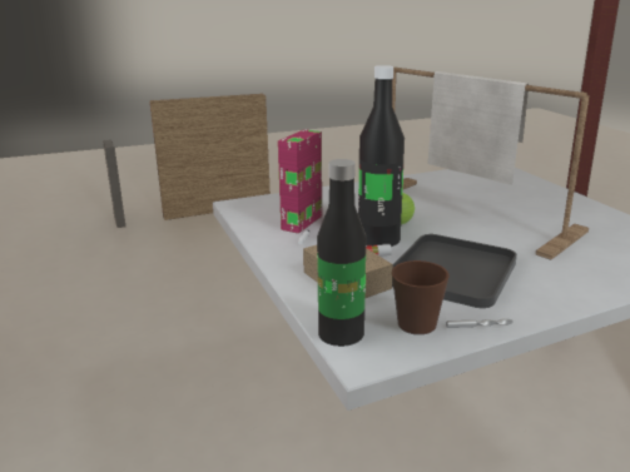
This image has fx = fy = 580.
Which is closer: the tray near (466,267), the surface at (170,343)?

the tray near (466,267)

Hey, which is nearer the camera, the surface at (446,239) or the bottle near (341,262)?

It looks like the bottle near (341,262) is nearer.

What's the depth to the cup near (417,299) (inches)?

Roughly 28.6 inches.

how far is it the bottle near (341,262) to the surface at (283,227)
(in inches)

Estimated: 15.5 inches.

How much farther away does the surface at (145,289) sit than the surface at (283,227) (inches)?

Depth difference is 68.9 inches.

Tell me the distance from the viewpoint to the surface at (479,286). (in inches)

Roughly 34.0 inches.

